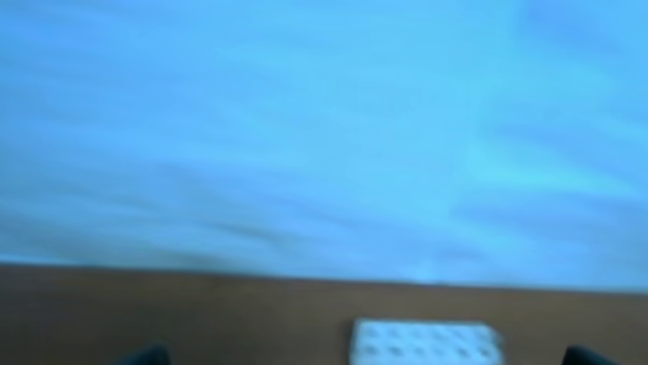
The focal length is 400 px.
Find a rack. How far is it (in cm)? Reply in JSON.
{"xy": [426, 357], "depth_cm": 49.0}
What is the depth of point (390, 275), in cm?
67.4
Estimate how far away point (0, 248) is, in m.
0.595
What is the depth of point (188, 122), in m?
0.459
